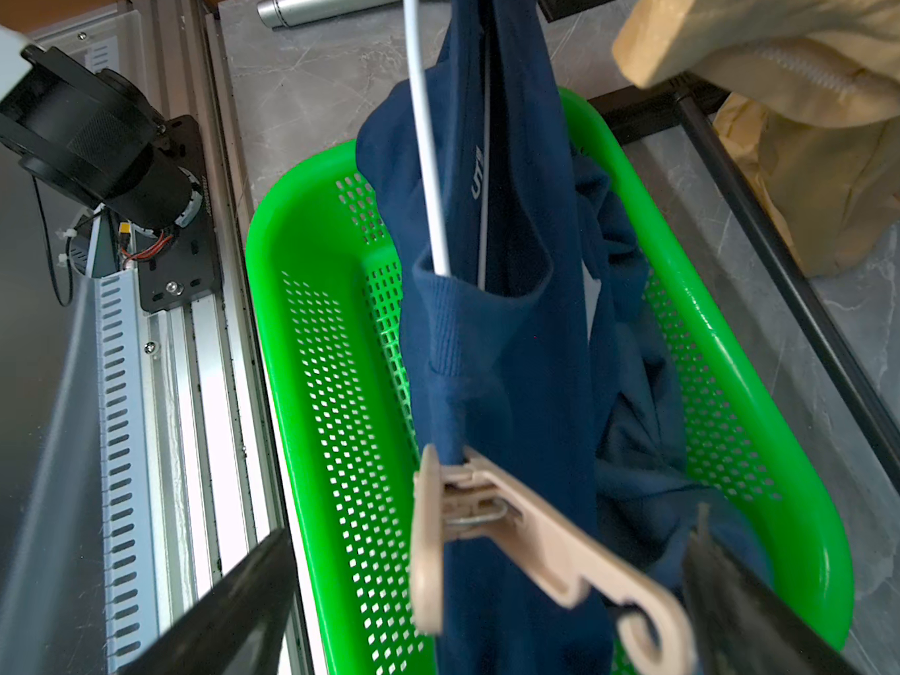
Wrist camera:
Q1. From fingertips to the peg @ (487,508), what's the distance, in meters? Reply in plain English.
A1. The peg @ (487,508) lies roughly 0.009 meters from the fingertips.

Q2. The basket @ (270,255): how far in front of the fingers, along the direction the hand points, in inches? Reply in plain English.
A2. Projected onto the approach axis, the distance from the fingertips to the basket @ (270,255) comes to 8.8 inches.

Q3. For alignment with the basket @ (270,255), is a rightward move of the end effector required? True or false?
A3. false

